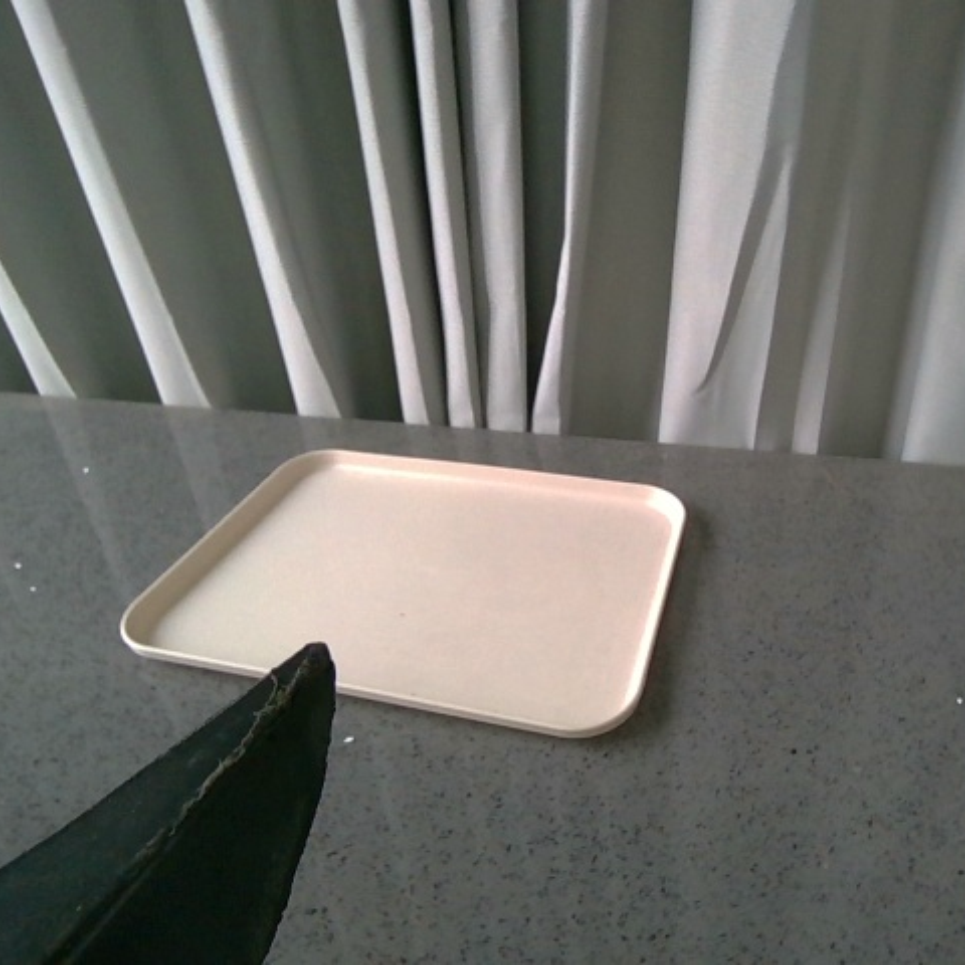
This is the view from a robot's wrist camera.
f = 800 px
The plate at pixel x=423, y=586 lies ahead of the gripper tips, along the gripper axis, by 32.6 centimeters.
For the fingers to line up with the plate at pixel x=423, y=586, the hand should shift 12.0 centimeters to the left.
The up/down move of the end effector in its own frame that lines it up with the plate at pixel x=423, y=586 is 23.1 centimeters down.
